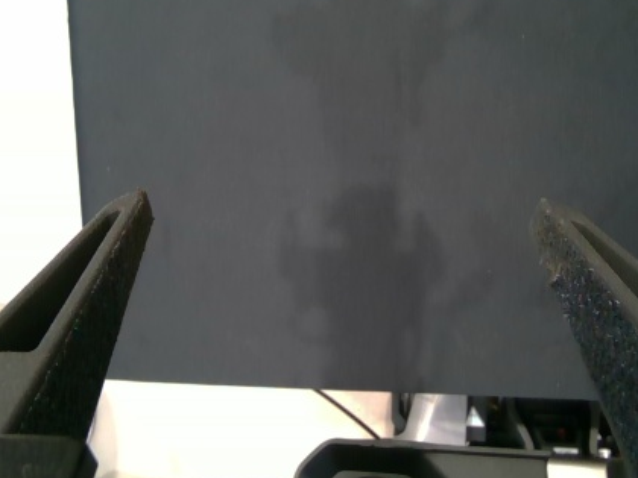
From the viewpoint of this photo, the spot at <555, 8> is 39.7 cm away.
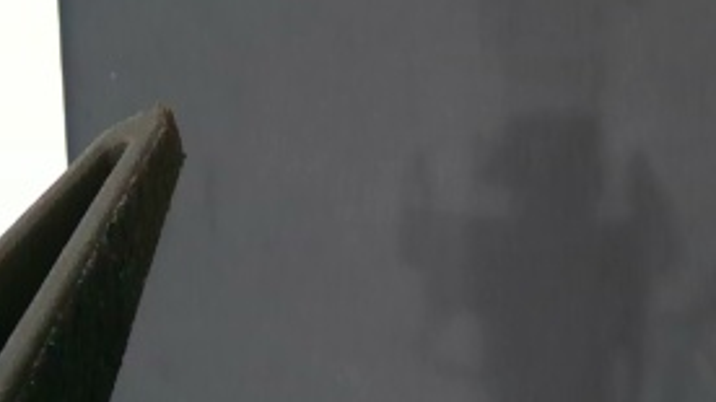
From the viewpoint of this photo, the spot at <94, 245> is 9.6 cm away.
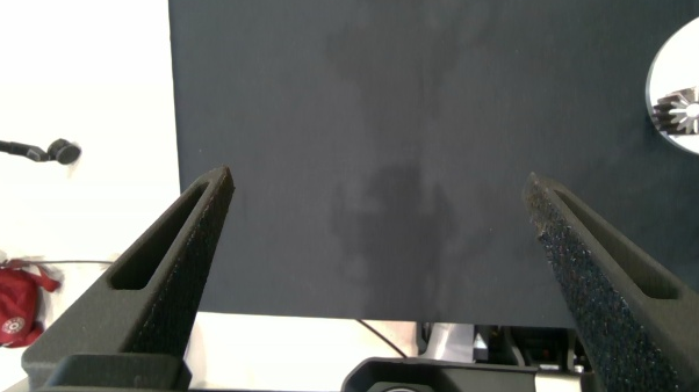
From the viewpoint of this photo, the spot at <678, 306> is 7.6 cm away.
